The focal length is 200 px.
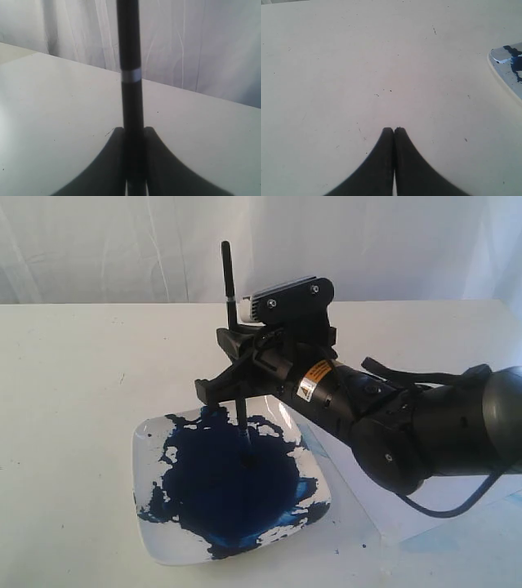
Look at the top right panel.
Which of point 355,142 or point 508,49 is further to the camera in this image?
point 508,49

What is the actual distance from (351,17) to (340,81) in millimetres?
241

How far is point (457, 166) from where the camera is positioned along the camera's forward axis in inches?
8.94

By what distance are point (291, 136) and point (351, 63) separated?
0.16m

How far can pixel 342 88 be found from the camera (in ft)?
1.07

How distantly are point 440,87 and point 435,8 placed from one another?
29.1cm

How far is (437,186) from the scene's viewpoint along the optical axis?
63mm

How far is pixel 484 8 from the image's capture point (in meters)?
0.50

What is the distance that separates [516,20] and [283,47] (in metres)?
0.51

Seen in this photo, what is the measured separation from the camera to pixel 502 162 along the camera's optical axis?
0.746 feet

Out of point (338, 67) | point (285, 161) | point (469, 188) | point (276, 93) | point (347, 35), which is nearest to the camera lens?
point (469, 188)

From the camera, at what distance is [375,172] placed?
0.236ft

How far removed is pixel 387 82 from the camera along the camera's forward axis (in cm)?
32.9

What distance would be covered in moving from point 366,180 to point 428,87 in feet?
0.85

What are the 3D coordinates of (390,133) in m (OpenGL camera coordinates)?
(0.000, -0.024, -0.106)

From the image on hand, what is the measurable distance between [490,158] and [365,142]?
14.8 cm

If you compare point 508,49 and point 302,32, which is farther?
point 302,32

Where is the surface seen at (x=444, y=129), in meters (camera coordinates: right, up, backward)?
(0.070, -0.053, -0.261)

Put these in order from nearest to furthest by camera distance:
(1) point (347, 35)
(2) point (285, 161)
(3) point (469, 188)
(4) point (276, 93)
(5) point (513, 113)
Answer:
(3) point (469, 188)
(2) point (285, 161)
(5) point (513, 113)
(4) point (276, 93)
(1) point (347, 35)

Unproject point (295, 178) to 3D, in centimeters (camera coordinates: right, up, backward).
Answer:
(-10.7, -10.1, -22.9)

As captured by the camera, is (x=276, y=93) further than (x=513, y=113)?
Yes

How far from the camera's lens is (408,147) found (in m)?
0.09

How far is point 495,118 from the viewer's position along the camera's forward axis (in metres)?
0.27
